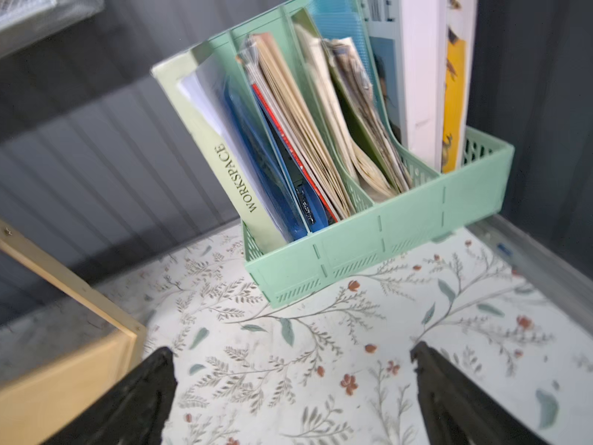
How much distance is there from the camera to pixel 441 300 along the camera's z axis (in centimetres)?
28.5

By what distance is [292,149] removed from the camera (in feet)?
1.002

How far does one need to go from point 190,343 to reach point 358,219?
0.279 metres

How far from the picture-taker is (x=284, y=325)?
0.328 meters

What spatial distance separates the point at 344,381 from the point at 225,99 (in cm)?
30.6

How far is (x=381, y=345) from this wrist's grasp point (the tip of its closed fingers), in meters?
0.213

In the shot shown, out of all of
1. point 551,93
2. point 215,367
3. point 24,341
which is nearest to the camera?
point 551,93

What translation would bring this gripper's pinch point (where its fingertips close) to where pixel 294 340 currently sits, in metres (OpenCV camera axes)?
(-0.004, 0.086, 0.212)

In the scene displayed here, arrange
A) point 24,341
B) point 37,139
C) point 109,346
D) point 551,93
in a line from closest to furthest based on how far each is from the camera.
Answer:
1. point 551,93
2. point 109,346
3. point 37,139
4. point 24,341

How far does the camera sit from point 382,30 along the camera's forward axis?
0.290 m

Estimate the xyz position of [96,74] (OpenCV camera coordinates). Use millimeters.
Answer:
(-305, -210, 378)

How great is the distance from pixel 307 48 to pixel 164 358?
0.954 ft

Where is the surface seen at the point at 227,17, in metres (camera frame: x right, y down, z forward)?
(-0.103, -0.287, 0.370)

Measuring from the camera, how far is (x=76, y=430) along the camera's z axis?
0.199 feet

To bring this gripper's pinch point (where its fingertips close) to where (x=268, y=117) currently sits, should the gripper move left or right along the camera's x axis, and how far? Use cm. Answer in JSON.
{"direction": "left", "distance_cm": 3.2}

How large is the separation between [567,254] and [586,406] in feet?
0.522

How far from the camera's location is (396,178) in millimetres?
343

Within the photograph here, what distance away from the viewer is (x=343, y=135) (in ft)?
1.008

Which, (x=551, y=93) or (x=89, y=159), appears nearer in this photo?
(x=551, y=93)

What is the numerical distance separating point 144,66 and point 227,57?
6.51 inches

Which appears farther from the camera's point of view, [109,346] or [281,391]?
[109,346]

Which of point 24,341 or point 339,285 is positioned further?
point 24,341

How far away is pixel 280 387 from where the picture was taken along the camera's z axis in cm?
27.6

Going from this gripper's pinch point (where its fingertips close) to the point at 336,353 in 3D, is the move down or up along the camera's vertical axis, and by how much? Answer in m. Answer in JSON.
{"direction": "down", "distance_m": 0.088}

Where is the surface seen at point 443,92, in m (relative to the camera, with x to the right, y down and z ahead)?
(0.177, -0.145, 0.295)

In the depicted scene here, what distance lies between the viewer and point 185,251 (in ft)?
1.665

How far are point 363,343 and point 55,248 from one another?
63.7 centimetres
